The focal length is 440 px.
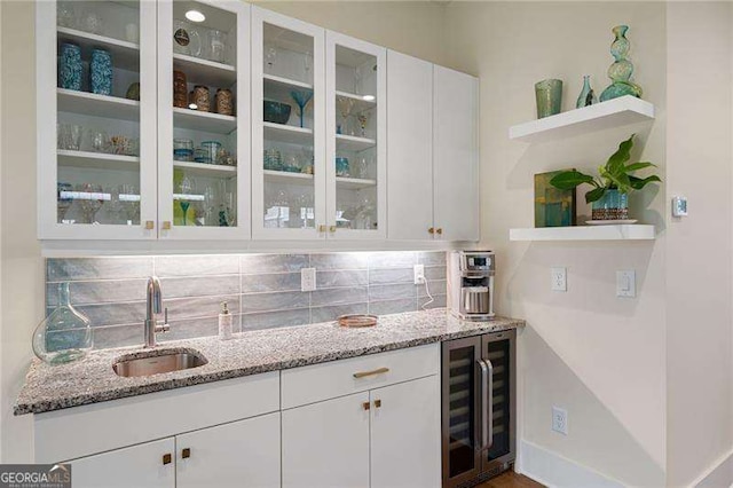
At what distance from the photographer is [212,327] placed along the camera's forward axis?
7.07 feet

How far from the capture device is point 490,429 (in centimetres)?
236

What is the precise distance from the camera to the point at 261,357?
1756 millimetres

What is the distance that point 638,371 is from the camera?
6.75 ft

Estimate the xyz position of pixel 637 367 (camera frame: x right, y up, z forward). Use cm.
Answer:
(128, -58, 206)

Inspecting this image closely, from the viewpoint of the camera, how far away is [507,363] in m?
2.53

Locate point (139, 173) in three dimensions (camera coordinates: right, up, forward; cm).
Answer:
(-91, 28, 175)

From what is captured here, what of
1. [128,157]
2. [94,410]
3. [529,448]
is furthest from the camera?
[529,448]

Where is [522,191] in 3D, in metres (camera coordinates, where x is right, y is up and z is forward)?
(0.91, 0.30, 2.54)

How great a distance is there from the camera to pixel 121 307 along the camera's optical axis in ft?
6.40

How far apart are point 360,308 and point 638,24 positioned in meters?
2.01

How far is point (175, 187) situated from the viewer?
72.0 inches

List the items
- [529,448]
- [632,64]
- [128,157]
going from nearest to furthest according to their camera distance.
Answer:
[128,157] → [632,64] → [529,448]

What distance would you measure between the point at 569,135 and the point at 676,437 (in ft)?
5.02

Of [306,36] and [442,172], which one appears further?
[442,172]

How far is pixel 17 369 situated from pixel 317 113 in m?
1.70

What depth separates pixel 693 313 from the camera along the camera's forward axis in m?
2.12

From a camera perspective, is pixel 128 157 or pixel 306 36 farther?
pixel 306 36

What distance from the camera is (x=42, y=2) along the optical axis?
62.1 inches

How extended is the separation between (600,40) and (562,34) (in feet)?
0.76

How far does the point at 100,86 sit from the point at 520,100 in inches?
84.1

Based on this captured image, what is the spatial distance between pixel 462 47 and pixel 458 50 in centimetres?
3
